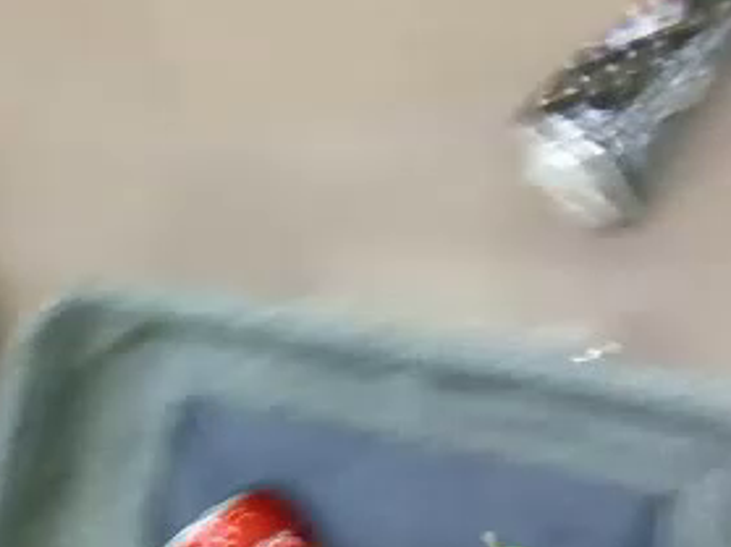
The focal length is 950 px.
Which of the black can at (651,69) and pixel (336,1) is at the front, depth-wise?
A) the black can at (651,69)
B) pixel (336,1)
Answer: A
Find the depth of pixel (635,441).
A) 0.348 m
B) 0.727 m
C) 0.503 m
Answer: A
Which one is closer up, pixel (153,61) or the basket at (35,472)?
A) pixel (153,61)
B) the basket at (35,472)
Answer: B
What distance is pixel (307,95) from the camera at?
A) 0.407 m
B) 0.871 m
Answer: A
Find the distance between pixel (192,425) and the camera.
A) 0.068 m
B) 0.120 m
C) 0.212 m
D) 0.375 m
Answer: D
